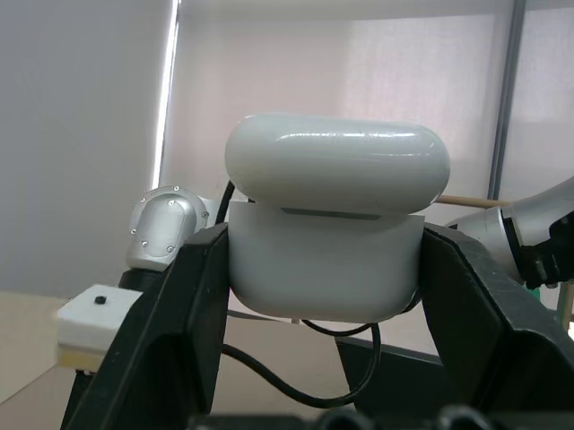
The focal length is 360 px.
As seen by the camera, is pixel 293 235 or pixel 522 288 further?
pixel 293 235

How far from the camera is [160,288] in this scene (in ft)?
0.224

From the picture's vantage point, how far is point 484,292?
0.212 ft

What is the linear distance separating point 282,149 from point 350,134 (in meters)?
0.015

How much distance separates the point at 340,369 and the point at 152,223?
13.94 inches

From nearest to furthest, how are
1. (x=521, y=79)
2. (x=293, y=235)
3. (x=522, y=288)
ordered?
1. (x=522, y=288)
2. (x=293, y=235)
3. (x=521, y=79)

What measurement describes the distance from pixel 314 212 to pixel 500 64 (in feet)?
3.622

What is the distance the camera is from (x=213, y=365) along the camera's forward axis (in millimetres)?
74

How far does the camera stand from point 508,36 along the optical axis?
0.939m

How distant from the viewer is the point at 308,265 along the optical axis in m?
0.091

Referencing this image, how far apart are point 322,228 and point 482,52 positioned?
1.099 metres

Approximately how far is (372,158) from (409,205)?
15mm

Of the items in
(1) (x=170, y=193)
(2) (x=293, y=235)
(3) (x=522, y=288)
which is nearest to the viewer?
(3) (x=522, y=288)

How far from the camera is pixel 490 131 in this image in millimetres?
953

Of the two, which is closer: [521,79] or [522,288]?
[522,288]

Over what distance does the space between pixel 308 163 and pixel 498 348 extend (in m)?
0.051

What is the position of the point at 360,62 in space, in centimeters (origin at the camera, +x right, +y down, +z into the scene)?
(20.3, -43.8, 99.7)

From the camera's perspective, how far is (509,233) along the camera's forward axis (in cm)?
26.9

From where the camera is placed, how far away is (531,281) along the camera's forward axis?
259mm

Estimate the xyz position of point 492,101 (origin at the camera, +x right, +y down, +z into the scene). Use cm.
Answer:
(55.4, -31.2, 94.9)

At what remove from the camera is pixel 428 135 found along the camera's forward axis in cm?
7.7

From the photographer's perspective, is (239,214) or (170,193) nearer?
(239,214)

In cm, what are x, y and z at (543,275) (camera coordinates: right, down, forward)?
(18.5, 4.3, 25.3)
